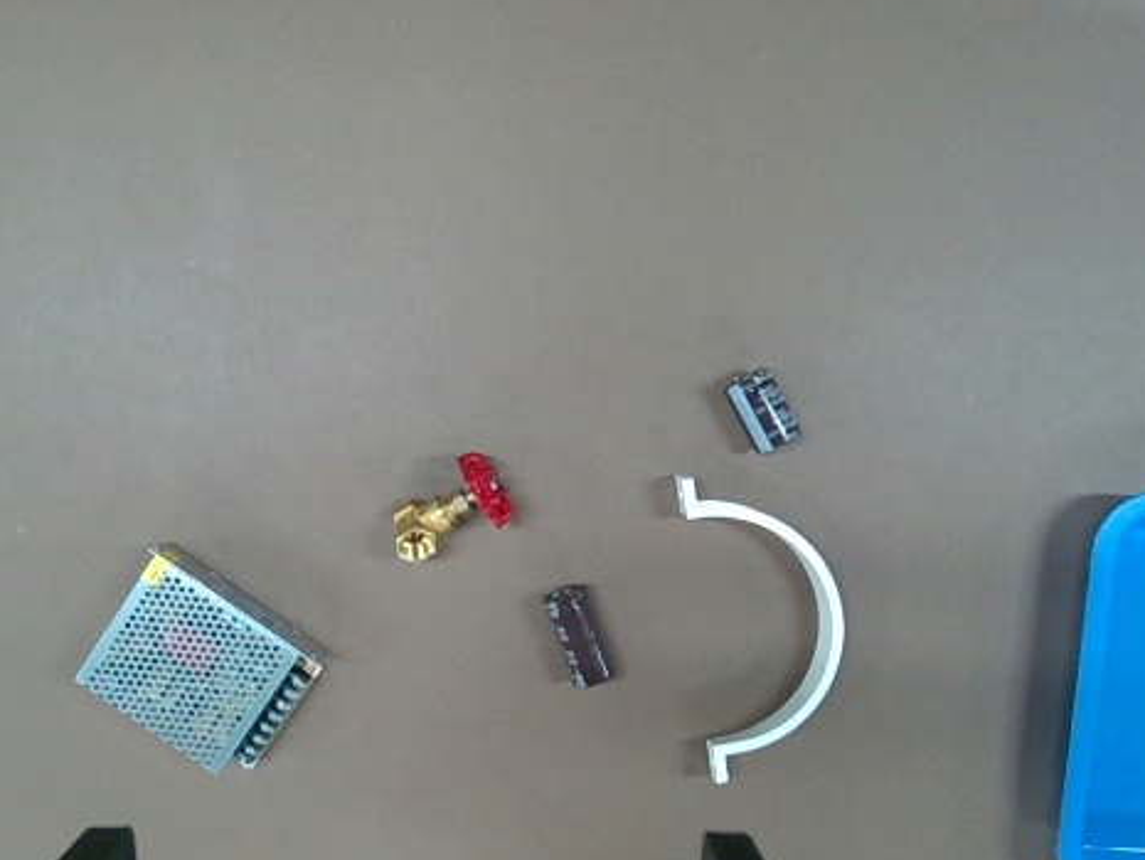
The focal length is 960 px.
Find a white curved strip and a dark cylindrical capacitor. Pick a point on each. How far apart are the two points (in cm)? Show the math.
White curved strip: at (791, 715), depth ≈ 60.5 cm
Dark cylindrical capacitor: at (572, 612), depth ≈ 60.5 cm
Gap across the image ≈ 15.4 cm
Depth gap = 60.5 − 60.5 = 0.0 cm
Distance = √(gap across the image² + depth gap²) = √(15.4² + 0.0²) = 15.4 cm
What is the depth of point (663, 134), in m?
0.594
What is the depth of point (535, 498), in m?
0.620
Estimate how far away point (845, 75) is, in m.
0.587
